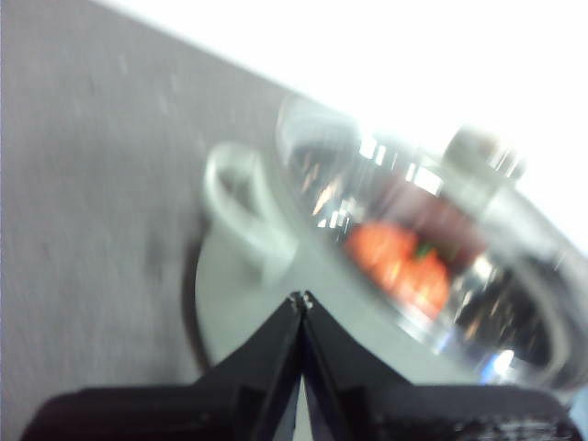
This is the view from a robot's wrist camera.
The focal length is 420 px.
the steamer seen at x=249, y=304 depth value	22.7 centimetres
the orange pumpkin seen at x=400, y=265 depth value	28.8 centimetres
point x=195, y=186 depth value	39.8 centimetres
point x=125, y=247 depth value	30.0 centimetres
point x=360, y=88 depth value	87.1 centimetres
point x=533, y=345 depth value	26.8 centimetres
